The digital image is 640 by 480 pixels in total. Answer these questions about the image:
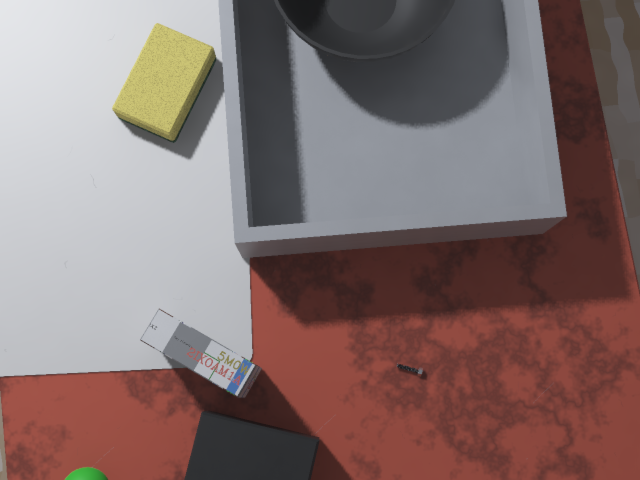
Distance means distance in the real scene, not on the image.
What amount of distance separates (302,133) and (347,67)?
0.239 feet

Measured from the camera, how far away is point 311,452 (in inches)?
26.98

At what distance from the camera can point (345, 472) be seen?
29.00 inches

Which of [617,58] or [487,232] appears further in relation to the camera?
[617,58]

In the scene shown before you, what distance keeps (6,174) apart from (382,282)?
1.116 feet

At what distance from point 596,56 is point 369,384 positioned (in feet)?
3.52

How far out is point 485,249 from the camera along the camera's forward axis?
77.0cm

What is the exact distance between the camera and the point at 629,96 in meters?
1.60

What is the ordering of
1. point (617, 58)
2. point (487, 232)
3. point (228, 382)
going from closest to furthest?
point (228, 382) < point (487, 232) < point (617, 58)

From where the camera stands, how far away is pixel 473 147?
781 mm

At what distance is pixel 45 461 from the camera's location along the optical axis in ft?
2.42

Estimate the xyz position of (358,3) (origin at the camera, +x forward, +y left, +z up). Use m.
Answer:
(0.800, -0.034, 0.212)

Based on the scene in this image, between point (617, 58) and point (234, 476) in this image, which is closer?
point (234, 476)

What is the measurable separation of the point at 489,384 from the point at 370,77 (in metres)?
0.29

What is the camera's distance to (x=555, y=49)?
80.2 centimetres

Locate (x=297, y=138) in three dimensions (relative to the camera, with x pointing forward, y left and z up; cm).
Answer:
(78.2, 2.0, 8.9)

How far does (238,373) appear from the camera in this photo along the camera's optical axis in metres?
0.67
